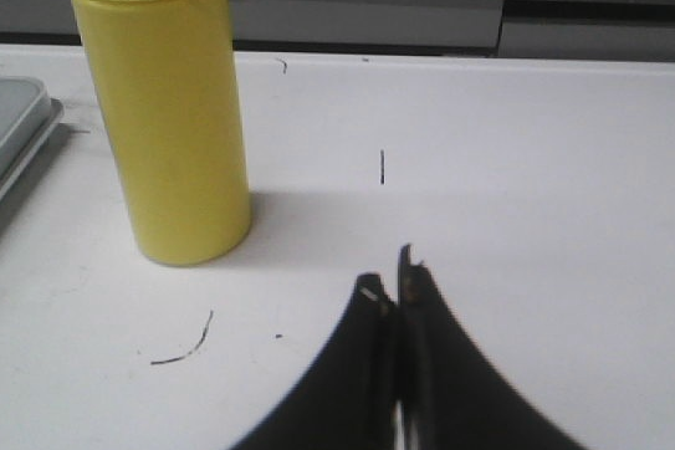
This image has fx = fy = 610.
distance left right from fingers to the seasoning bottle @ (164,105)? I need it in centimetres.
From here, 10 centimetres to the left.
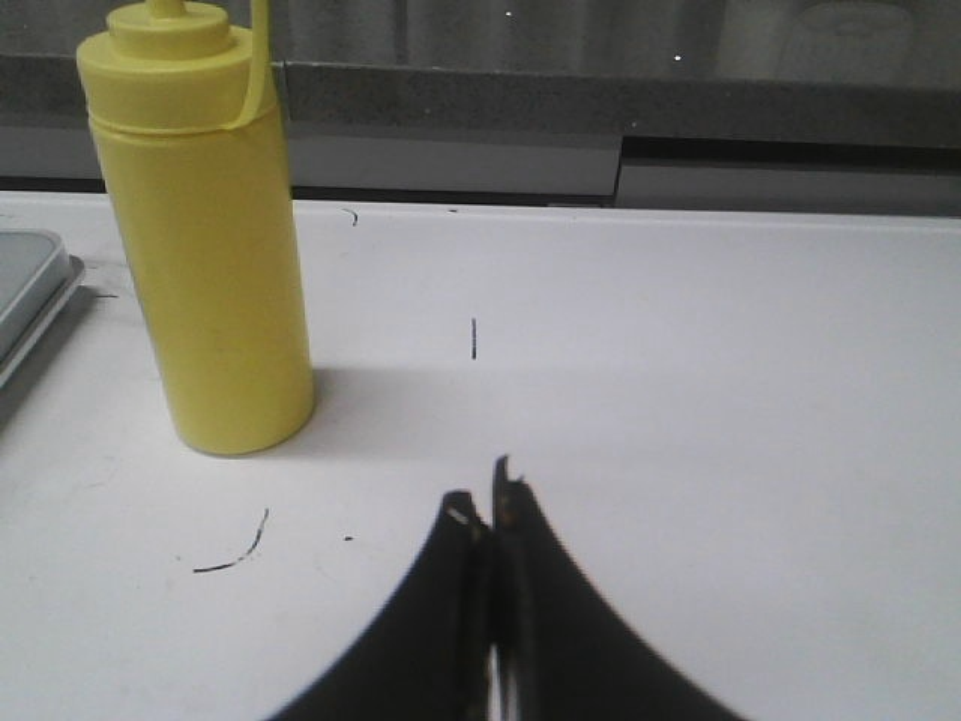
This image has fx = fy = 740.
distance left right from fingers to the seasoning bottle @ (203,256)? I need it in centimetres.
From here, 10 centimetres to the left.
